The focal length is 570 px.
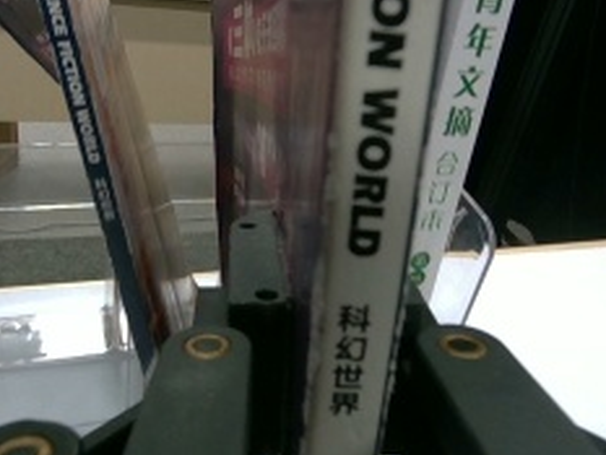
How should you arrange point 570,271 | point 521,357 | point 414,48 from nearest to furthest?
point 414,48 < point 521,357 < point 570,271

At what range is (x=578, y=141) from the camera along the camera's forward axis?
1.44 metres

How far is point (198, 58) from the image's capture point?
1.49 m

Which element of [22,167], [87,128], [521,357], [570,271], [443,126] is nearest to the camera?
[87,128]

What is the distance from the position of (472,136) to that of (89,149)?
0.11m

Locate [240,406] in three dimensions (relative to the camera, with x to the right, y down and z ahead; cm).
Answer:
(-0.7, 1.9, 6.0)

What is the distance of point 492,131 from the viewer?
5.176 feet

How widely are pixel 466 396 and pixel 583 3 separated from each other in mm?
1517

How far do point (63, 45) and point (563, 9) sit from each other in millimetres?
1473

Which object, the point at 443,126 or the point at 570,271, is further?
the point at 570,271

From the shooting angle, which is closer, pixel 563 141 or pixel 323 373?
pixel 323 373

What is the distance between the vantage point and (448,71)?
0.16 metres

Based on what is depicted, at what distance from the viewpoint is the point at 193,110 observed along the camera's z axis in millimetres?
1573

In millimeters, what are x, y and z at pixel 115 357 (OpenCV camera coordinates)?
(-117, 81, 344)

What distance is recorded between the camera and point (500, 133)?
1.55 metres

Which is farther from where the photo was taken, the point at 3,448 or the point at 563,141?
the point at 563,141

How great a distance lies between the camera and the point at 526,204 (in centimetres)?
162.0

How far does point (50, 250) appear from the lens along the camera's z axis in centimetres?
147.8

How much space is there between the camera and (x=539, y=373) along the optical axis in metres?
0.42

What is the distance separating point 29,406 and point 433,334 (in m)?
0.29

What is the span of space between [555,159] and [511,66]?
0.877ft

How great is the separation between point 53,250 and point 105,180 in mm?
1493

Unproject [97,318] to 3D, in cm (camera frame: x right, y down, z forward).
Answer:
(-13.9, 6.1, 37.0)
